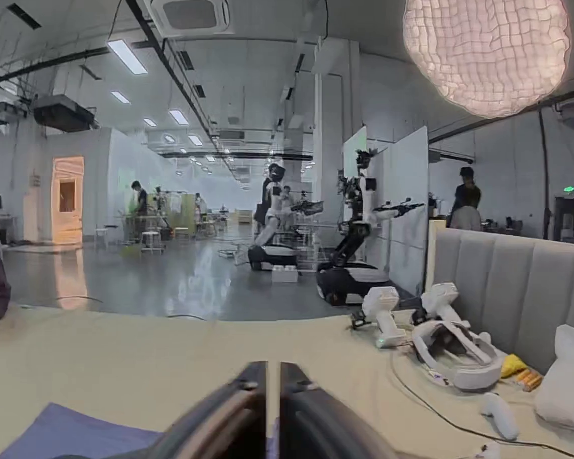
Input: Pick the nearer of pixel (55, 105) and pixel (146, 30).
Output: I'd say pixel (146, 30).
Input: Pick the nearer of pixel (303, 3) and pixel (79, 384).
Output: I'd say pixel (79, 384).
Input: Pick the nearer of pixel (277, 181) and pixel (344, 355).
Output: I'd say pixel (344, 355).
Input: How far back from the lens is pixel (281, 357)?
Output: 0.73 meters, roughly.
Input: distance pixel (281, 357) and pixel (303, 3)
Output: I get 5.73 meters.
